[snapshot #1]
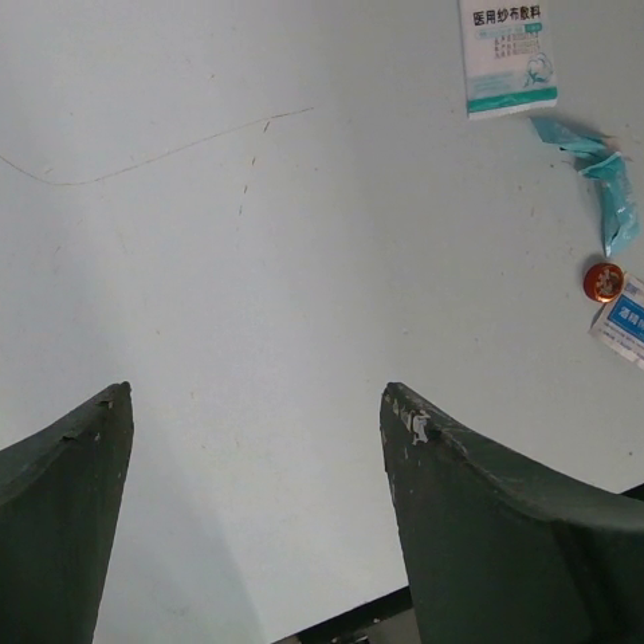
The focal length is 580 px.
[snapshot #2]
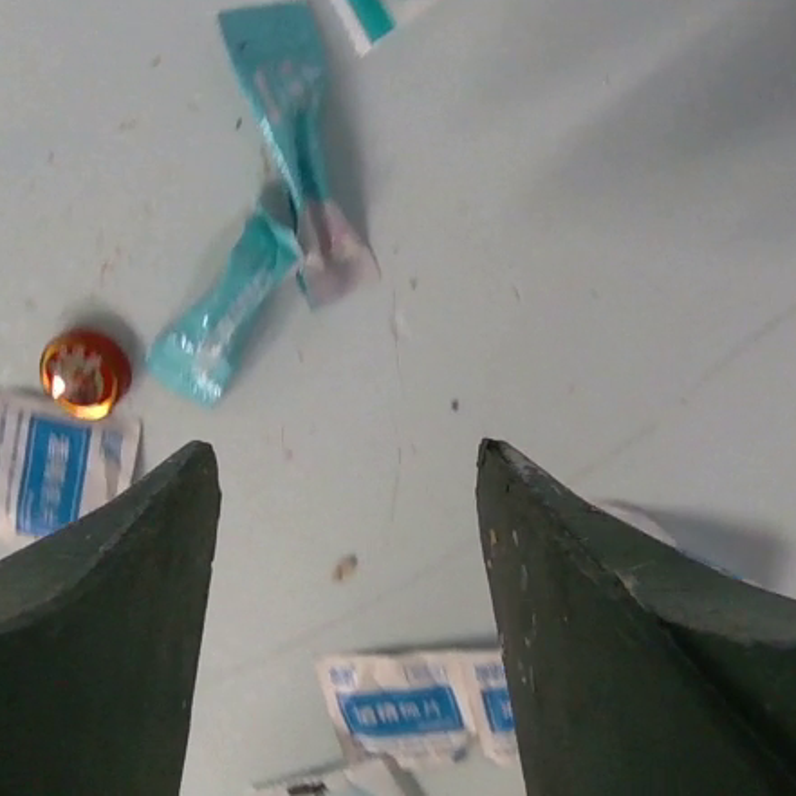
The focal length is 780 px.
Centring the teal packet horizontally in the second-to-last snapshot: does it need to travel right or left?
Left
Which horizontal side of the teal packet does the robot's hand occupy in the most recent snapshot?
Right
